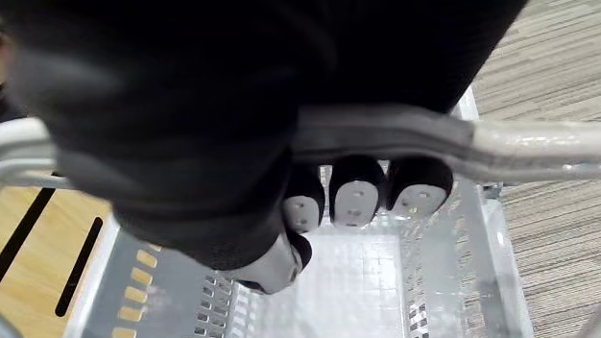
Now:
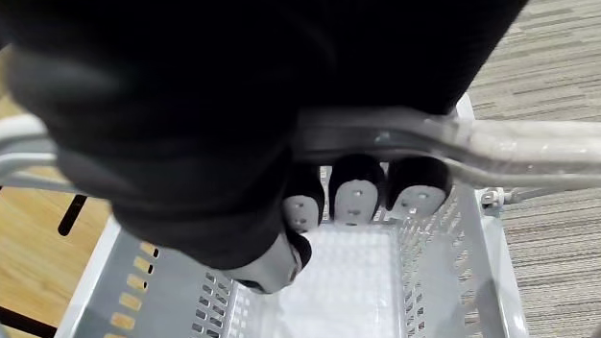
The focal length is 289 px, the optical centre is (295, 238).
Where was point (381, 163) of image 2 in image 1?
on the gripper
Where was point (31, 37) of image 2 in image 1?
on the gripper
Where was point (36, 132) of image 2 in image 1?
on the gripper
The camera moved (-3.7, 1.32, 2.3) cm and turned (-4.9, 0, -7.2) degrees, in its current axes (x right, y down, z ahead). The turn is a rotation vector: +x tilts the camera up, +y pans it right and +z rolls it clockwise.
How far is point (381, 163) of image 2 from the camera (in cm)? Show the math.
Match in image 1: it moves with the camera, so can't triangulate
Depth by eye ≈ 8.1 cm
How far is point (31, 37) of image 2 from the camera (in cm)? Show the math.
Match in image 1: it moves with the camera, so can't triangulate
Depth by eye ≈ 3.8 cm
